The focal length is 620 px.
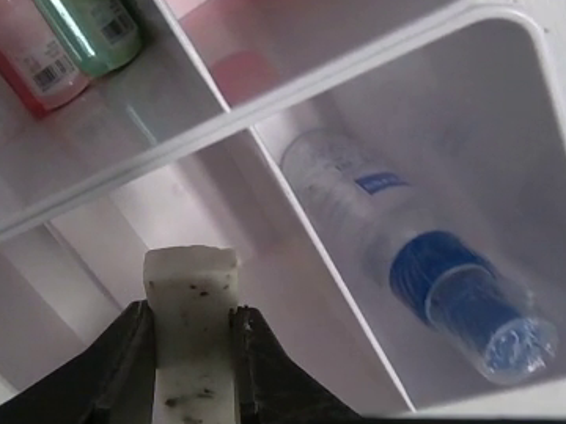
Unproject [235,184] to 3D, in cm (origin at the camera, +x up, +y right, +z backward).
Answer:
(1.1, -1.9, -24.4)

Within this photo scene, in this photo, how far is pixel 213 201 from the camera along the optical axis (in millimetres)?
245

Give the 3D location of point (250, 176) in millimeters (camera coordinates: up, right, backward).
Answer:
(13, -13, -234)

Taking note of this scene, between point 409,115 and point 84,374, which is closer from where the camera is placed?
point 84,374

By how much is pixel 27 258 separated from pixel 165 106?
12.2 centimetres

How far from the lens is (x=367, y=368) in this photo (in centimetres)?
17.6

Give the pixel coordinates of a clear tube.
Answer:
[418, 259]

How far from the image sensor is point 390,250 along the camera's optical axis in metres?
0.172

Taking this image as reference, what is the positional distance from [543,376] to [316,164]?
0.333ft

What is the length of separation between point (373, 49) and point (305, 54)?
1.6 centimetres

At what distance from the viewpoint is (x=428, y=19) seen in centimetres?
10.8

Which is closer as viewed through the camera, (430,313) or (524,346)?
(524,346)

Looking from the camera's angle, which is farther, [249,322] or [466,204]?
[466,204]

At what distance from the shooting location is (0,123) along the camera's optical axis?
19.7 cm

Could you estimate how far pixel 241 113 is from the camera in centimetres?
12.0

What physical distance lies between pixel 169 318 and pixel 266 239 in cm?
11.9

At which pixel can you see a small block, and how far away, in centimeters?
(194,283), 13.6 centimeters

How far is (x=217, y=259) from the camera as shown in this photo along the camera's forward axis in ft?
0.459

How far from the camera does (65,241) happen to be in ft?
0.764
